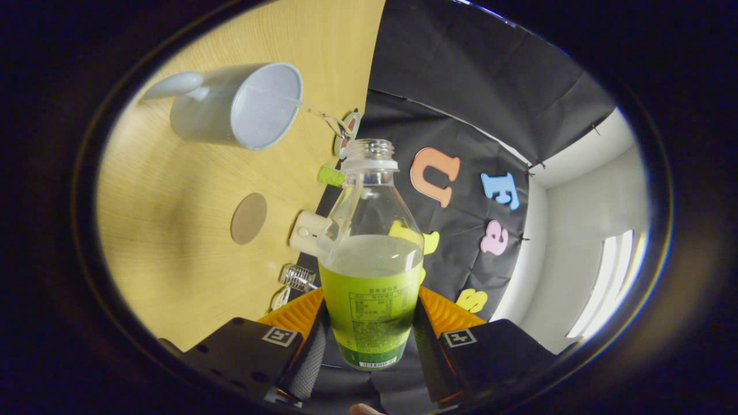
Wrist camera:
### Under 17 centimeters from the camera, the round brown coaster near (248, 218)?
no

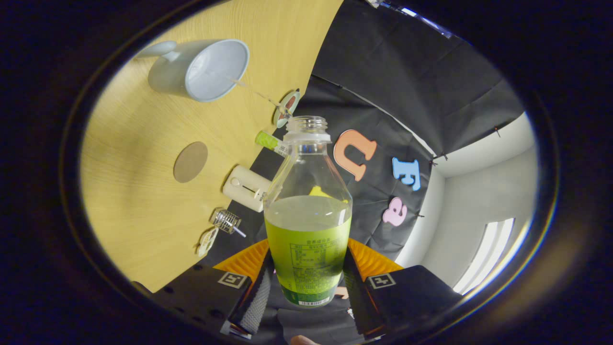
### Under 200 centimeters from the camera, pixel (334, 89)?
yes

